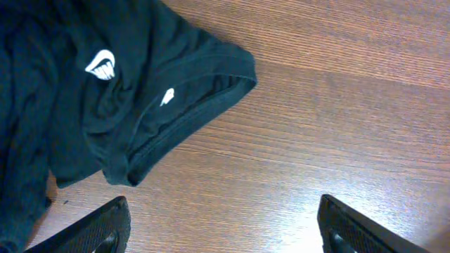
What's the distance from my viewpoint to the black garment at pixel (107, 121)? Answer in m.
0.210 m
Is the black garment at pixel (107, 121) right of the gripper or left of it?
left
